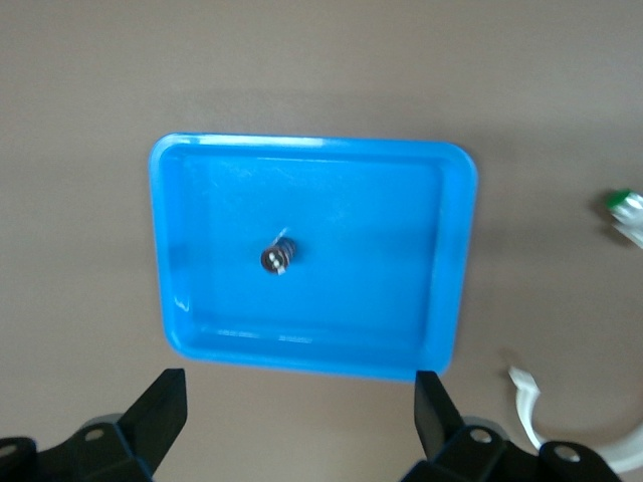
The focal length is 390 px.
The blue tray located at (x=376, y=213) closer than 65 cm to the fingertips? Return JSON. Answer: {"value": true}
